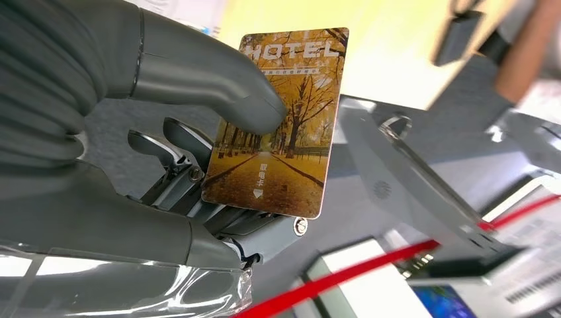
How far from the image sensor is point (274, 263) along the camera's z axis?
123.31 inches

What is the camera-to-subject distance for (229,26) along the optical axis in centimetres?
26.8

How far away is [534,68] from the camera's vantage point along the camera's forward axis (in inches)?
29.34

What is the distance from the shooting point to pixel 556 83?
737 mm

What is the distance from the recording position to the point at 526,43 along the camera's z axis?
722mm

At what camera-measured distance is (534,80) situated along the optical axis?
2.506ft

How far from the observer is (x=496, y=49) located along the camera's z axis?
796mm
